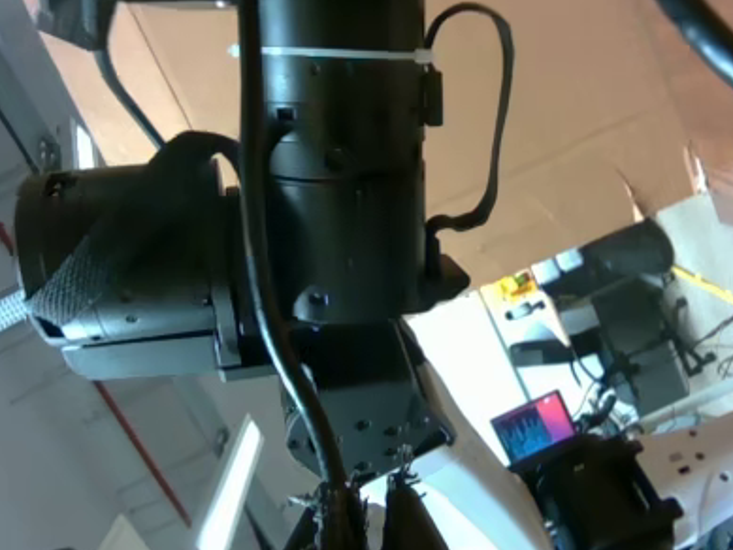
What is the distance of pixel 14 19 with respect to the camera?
3.57 m

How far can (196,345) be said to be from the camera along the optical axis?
198mm

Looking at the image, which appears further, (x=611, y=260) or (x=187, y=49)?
(x=611, y=260)

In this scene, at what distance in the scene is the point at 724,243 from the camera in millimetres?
2348

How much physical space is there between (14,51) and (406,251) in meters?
4.19

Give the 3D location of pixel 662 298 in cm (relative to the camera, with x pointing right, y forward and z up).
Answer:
(152.0, 309.0, -12.1)

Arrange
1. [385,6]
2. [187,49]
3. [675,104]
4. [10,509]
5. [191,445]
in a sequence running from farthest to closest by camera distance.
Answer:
[191,445] > [10,509] > [187,49] > [675,104] > [385,6]

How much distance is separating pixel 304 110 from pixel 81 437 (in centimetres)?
422.8

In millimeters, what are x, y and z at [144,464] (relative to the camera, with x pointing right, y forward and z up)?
(-1556, 4290, -1330)

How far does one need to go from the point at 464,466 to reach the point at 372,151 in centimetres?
17.7

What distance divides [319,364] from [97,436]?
14.009ft

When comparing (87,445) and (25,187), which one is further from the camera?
(87,445)

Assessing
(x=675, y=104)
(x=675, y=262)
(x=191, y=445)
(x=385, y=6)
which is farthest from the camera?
(x=191, y=445)

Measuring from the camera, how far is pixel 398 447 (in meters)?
0.24

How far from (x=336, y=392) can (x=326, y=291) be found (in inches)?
1.58

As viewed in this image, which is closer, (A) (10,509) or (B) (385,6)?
(B) (385,6)

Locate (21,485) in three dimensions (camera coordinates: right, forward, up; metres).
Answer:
(-1.886, 3.350, -1.152)

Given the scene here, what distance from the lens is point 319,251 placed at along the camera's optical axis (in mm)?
189

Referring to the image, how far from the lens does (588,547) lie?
368mm

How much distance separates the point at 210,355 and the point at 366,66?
0.10m

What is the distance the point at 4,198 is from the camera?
3758 millimetres

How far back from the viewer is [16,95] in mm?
3645

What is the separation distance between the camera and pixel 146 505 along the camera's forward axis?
418.3 cm
